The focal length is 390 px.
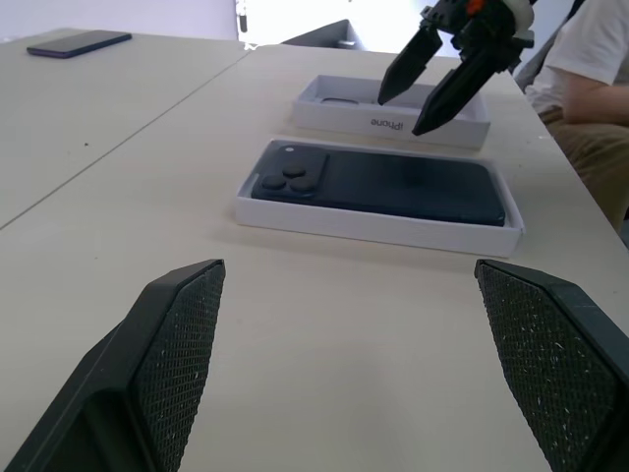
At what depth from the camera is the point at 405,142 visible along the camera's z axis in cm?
36.6

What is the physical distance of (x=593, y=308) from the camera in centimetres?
6.9

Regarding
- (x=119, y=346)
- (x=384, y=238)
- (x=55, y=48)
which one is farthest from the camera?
(x=55, y=48)

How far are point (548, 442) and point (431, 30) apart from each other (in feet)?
1.066

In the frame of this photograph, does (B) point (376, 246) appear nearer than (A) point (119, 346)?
No

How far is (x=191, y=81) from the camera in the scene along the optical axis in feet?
1.648

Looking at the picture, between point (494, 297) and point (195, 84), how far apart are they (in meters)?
0.493

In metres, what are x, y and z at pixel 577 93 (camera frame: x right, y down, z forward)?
(0.592, -0.327, 0.864)

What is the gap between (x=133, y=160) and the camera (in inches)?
12.79

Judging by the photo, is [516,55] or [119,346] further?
[516,55]

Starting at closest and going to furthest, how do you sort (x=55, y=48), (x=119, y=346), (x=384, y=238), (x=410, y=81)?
1. (x=119, y=346)
2. (x=384, y=238)
3. (x=410, y=81)
4. (x=55, y=48)

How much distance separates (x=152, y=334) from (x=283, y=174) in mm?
205

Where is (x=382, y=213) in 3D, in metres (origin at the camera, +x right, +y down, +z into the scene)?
(0.041, -0.015, 0.239)

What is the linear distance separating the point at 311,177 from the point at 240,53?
46.4 cm

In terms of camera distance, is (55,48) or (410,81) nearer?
(410,81)

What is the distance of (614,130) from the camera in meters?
0.791

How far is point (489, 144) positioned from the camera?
0.370 metres

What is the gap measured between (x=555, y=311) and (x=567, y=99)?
1023 mm

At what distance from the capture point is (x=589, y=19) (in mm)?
847

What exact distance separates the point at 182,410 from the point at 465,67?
11.82 inches

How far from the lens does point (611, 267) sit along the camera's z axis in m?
0.234

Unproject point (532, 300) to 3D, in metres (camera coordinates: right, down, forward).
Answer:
(0.044, 0.013, 0.077)

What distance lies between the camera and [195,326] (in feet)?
0.263
